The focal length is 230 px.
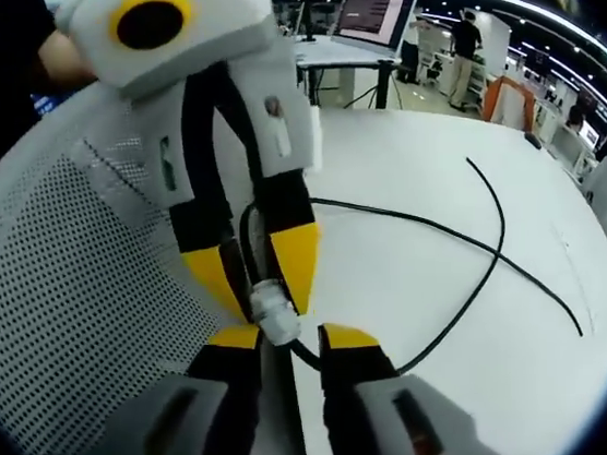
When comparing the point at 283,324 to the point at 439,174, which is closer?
the point at 283,324

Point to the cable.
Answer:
[497, 251]

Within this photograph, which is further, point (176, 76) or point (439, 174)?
point (439, 174)

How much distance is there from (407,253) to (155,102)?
275 mm

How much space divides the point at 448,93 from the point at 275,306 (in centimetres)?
451.8

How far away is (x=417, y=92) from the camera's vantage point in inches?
118.45

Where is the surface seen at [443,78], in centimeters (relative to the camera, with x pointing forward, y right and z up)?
(289.4, 252.4, 264.3)

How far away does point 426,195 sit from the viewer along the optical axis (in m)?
0.316

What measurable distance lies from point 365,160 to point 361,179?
53mm

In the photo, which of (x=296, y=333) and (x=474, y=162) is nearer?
(x=296, y=333)

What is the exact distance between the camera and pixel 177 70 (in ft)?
0.217

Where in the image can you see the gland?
[274, 308]

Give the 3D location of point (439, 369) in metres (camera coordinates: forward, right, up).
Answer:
(0.167, 0.135, -0.140)

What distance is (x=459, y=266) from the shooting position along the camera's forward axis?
239 millimetres

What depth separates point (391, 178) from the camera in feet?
1.116

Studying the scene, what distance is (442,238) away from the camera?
0.267m

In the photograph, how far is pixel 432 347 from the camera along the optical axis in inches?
7.18

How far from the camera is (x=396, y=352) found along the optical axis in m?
0.183
